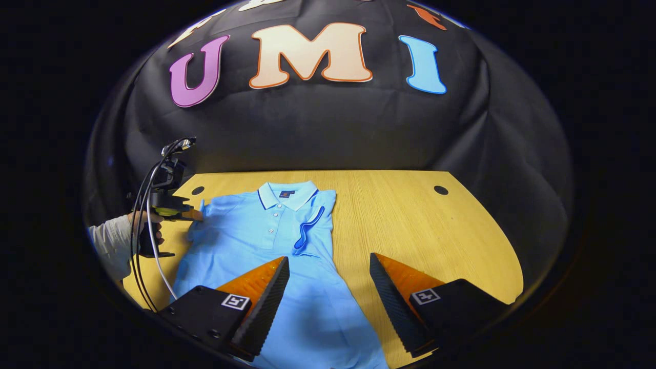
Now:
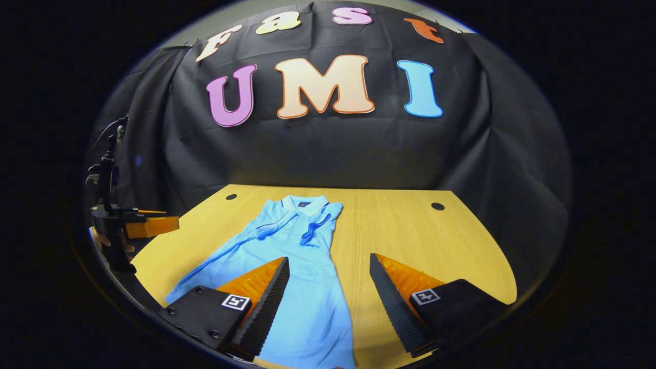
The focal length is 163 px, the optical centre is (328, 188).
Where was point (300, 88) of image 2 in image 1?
[281, 54]
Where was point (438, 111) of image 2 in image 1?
[442, 89]
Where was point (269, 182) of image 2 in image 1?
[242, 168]
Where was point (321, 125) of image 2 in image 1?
[305, 95]
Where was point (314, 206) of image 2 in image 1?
[301, 196]
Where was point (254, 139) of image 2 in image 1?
[221, 117]
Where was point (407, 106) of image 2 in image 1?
[409, 79]
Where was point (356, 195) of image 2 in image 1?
[348, 178]
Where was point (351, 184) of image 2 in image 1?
[340, 166]
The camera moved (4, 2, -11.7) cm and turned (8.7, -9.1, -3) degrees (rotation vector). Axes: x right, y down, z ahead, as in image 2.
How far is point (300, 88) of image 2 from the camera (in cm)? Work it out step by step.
Same point in image 1: (281, 54)
Lens distortion: too large to triangulate
Depth ≈ 48.1 cm
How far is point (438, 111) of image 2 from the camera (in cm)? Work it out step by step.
Same point in image 1: (442, 89)
Lens distortion: too large to triangulate
Depth ≈ 45.4 cm
